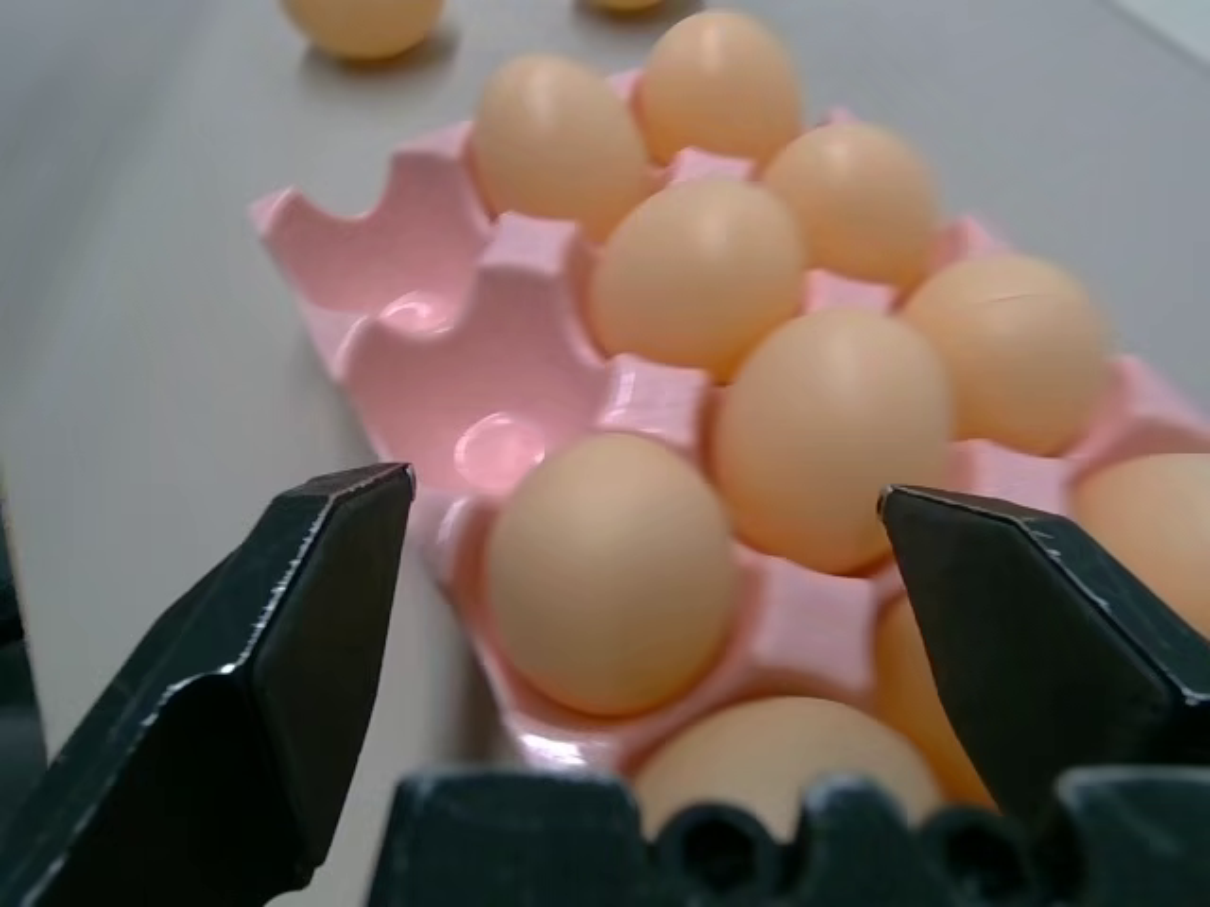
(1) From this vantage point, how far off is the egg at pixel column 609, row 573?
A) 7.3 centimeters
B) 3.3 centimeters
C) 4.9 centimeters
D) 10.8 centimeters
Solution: D) 10.8 centimeters
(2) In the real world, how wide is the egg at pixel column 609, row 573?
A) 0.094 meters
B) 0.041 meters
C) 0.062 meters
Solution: B) 0.041 meters
